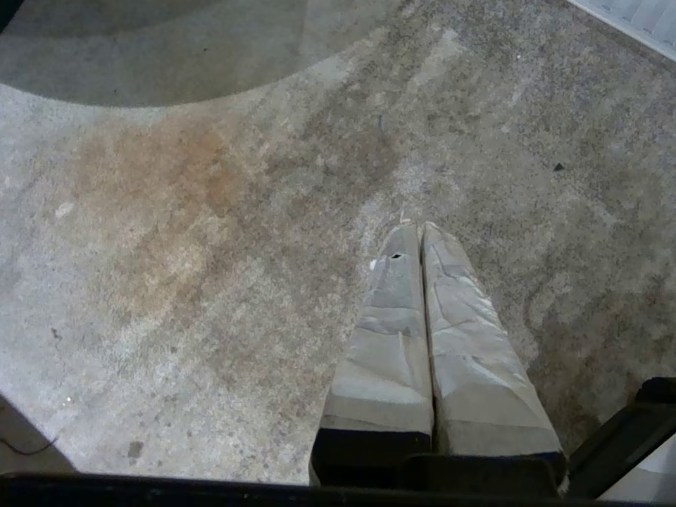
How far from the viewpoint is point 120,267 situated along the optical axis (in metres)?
0.659

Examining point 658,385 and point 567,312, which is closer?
point 658,385

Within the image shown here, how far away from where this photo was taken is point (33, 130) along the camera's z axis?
0.702 meters

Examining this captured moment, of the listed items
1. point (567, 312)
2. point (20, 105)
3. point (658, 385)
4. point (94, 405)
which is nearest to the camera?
point (658, 385)

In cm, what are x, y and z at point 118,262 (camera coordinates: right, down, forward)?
(-30.4, 1.3, 66.0)

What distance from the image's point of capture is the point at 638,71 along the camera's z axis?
0.607m

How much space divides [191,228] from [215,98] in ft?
0.632

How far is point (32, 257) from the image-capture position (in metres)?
0.676

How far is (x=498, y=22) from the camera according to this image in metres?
0.640

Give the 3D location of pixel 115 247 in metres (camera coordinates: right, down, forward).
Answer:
(-0.310, -0.008, 0.663)

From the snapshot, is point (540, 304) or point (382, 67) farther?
point (382, 67)

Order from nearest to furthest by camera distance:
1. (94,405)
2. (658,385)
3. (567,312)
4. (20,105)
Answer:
(658,385)
(567,312)
(94,405)
(20,105)

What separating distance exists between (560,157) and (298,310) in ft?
1.369

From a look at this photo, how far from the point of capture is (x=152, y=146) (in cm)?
67.7

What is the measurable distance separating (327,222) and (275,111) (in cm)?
17.9

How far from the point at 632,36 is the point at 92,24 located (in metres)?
0.790

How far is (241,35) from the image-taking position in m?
0.684

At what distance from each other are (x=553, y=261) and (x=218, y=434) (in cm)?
50.3

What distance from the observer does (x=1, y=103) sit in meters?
0.714

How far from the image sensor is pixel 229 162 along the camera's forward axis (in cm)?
66.0

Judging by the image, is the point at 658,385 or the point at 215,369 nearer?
the point at 658,385

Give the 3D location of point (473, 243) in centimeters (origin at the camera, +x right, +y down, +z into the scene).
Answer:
(18.4, -1.3, 60.4)

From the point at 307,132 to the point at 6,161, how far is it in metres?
0.442
